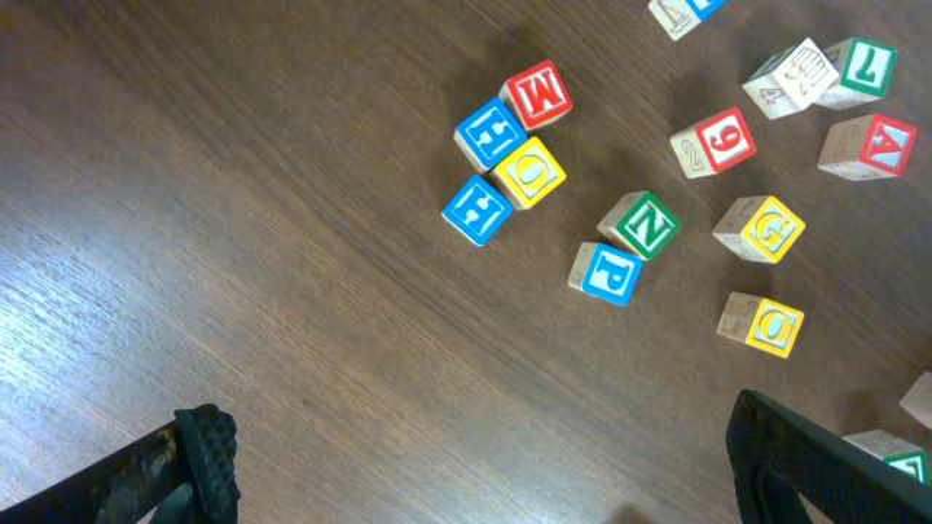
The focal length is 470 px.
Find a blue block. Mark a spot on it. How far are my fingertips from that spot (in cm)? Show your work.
Where the fingertips would meet: pixel (462, 430), depth ~ 9.5 cm
Blue block: pixel (481, 210), depth ~ 27.1 cm
Ahead = object depth - fingertip depth = 27.1 - 9.5 = 17.6 cm
Right of the fingertips ~ 0.9 cm
Down from the fingertips ~ -6.4 cm
Total distance = sqrt(ahead**2 + right**2 + down**2) = sqrt(17.6**2 + 0.9**2 + (-6.4)**2) = 18.7 cm
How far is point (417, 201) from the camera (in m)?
0.298
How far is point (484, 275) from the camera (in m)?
0.305
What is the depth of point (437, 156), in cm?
29.7
